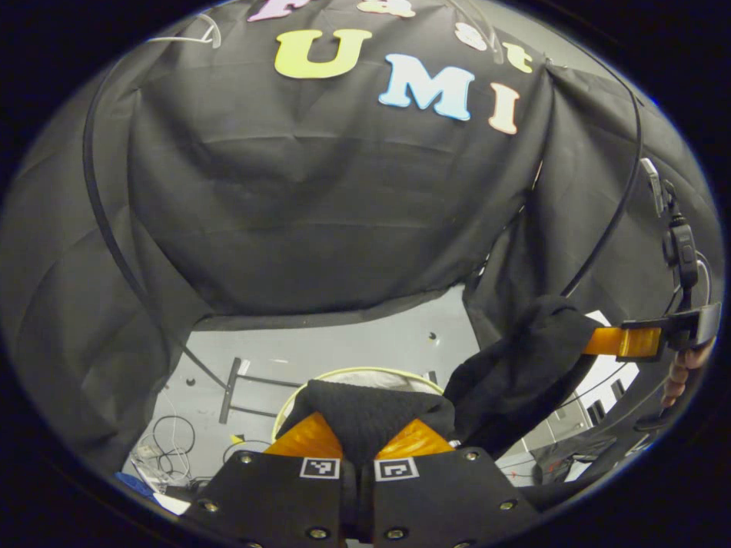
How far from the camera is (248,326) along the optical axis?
3.445 ft

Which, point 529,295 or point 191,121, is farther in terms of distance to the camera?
point 529,295

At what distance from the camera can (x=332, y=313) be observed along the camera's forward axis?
1.170m

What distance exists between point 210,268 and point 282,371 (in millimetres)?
578

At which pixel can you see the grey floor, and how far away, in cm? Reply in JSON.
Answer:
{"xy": [343, 343], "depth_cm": 112.5}

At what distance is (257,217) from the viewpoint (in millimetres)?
745

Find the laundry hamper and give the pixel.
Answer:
[359,373]

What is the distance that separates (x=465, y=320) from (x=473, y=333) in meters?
0.109

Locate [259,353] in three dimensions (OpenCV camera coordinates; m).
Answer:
(-0.485, 0.413, 0.998)

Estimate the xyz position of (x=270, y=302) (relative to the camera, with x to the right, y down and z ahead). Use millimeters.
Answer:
(-416, 141, 1008)

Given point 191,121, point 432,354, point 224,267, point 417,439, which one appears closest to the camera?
point 417,439

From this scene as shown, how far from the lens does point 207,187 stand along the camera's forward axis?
0.625 m

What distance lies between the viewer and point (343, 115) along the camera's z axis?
56.9 centimetres

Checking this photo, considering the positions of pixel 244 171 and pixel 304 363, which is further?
pixel 304 363

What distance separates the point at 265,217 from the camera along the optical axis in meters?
0.755

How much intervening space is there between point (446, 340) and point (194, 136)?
1.504m

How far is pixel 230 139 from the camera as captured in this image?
0.545m

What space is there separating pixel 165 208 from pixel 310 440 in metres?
0.896

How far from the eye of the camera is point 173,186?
566mm
